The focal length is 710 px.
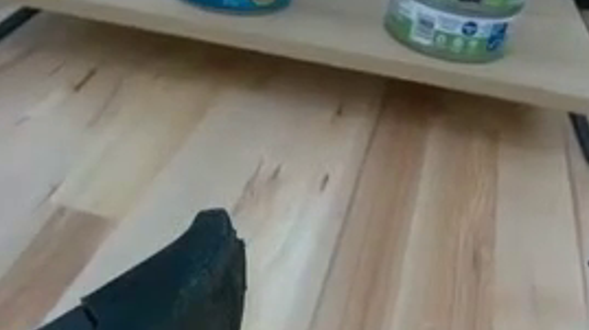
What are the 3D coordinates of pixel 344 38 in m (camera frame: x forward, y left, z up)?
(0.434, -0.032, 0.078)

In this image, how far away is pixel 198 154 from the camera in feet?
1.186

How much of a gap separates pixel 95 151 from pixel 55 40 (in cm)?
11.8

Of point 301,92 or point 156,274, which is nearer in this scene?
point 156,274

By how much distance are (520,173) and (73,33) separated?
0.281 meters

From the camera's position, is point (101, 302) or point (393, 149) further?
point (393, 149)

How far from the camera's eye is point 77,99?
0.388 metres

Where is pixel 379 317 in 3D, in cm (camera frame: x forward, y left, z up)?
(28.5, -3.5, -6.1)

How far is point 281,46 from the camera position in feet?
1.396

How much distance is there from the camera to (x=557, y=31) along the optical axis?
48.6 centimetres

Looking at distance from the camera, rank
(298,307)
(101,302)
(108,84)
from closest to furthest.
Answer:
(101,302) → (298,307) → (108,84)

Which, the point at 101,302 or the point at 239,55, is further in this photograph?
the point at 239,55

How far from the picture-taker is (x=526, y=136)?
0.410m

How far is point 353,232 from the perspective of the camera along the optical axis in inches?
12.80

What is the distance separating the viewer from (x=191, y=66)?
0.429m

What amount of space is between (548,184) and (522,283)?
84mm

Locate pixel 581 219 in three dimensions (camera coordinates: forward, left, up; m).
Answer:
(0.350, -0.146, -0.028)

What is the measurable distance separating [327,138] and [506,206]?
0.332 ft

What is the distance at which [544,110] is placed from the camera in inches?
17.13

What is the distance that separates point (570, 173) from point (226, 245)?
32.9 centimetres

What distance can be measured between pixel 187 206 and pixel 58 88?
11.9 cm

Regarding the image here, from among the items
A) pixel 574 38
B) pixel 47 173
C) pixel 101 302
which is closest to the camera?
pixel 101 302

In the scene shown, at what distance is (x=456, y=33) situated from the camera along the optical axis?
1.382ft
